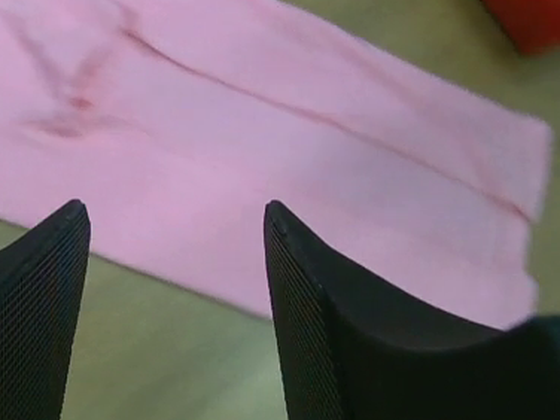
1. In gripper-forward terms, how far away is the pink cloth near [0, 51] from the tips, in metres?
0.229 m
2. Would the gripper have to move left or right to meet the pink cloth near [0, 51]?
Left
